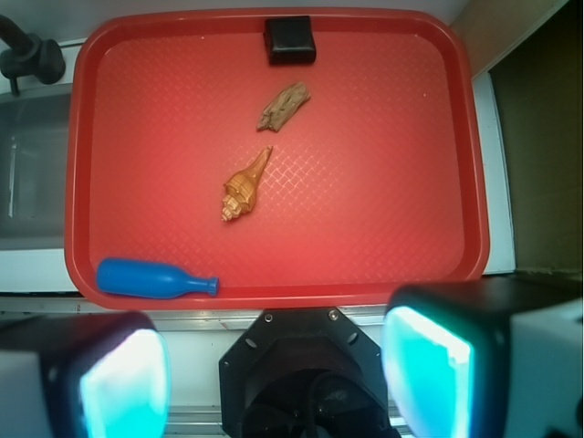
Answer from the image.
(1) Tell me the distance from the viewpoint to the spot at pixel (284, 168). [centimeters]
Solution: approximately 30.6 cm
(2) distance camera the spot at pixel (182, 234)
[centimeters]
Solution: approximately 29.9 cm
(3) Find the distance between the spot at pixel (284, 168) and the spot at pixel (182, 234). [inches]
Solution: approximately 4.8 in
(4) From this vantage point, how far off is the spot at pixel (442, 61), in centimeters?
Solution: approximately 32.2 cm
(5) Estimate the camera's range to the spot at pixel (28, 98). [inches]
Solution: approximately 12.2 in
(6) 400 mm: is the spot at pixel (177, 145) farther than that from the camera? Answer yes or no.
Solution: no
